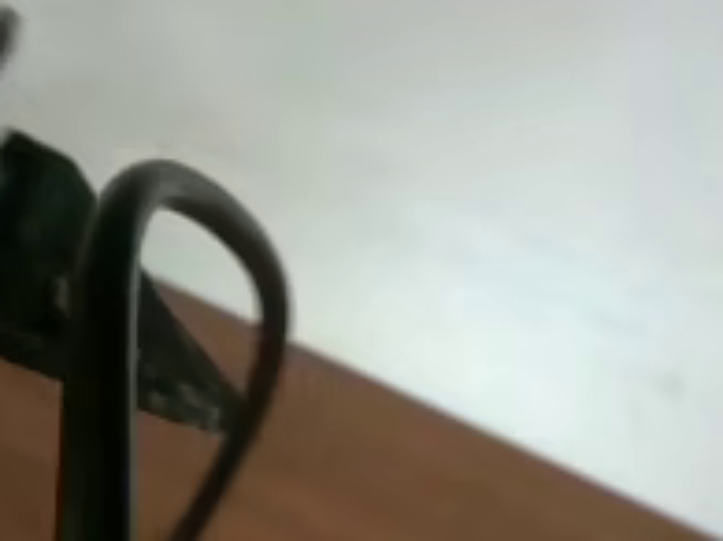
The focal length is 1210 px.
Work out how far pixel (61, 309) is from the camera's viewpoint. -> From the viewpoint of this photo, pixel (61, 309) is 297 mm away.
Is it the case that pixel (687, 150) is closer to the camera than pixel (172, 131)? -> Yes.
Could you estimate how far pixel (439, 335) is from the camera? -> The camera's distance to pixel (439, 335) comes out to 681 mm.
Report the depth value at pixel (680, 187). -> From where the picture was taken, pixel (680, 187) is about 546 mm away.
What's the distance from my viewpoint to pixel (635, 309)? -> The distance from the camera to pixel (635, 309) is 603 mm.
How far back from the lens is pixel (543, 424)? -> The camera depth at pixel (543, 424) is 693 mm.
